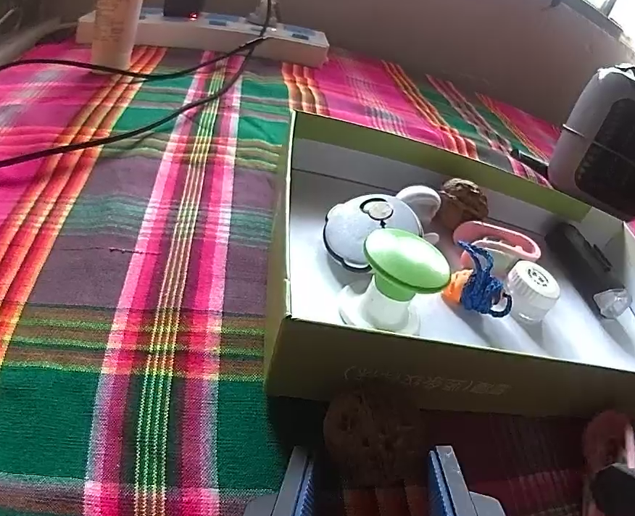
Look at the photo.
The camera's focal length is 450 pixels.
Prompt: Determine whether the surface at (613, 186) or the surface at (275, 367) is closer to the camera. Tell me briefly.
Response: Looks like the surface at (275, 367).

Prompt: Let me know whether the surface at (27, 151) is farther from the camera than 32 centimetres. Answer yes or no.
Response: no

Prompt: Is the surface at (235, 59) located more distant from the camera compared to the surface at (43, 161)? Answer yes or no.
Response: yes

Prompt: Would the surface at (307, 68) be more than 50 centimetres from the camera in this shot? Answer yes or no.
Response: no

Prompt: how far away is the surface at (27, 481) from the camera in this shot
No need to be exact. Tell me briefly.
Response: Its depth is about 9 centimetres.

